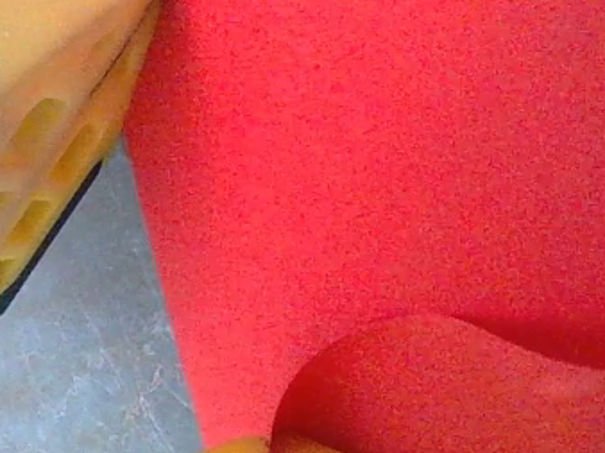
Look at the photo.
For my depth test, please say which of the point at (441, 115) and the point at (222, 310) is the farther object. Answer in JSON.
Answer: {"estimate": "point at (222, 310)"}
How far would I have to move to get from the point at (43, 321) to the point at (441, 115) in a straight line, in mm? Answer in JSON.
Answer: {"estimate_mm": 150}
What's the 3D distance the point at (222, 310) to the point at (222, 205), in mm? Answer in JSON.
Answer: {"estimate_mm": 17}
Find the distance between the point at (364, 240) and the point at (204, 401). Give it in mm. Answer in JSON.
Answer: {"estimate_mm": 55}
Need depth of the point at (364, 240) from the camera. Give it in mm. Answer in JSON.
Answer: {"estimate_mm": 76}
